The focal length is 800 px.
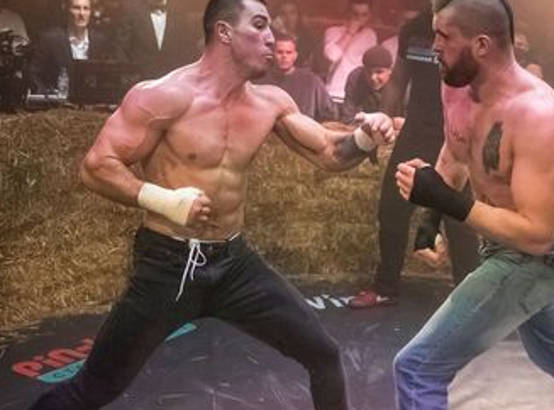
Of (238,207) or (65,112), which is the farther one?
(65,112)

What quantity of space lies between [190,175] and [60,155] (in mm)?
2415

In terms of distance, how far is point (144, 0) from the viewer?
7.00 m

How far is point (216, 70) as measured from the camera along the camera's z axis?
298cm

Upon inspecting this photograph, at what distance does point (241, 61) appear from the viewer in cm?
297

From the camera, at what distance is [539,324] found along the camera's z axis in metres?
2.79

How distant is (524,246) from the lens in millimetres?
2402

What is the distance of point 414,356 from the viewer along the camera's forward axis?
251 cm

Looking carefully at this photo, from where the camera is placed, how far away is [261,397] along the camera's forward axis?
154 inches

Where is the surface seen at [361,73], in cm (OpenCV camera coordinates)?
(74, -114, 691)

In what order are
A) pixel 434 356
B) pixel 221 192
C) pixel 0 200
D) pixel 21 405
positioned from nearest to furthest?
1. pixel 434 356
2. pixel 221 192
3. pixel 21 405
4. pixel 0 200

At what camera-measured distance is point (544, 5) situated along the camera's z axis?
11194 millimetres

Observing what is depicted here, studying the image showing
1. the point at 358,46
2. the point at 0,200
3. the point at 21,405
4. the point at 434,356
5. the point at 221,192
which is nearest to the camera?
the point at 434,356

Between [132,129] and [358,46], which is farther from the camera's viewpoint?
[358,46]

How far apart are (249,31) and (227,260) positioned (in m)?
0.83

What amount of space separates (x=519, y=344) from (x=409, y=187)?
2444mm

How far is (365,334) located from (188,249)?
7.00 ft

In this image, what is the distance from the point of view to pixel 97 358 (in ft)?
9.29

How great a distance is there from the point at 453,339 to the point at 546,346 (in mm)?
544

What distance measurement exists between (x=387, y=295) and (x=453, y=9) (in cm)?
305

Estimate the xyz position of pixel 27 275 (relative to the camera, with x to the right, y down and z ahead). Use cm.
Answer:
(-147, 42, 504)

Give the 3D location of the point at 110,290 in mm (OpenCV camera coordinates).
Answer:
(-1050, 553, 5333)
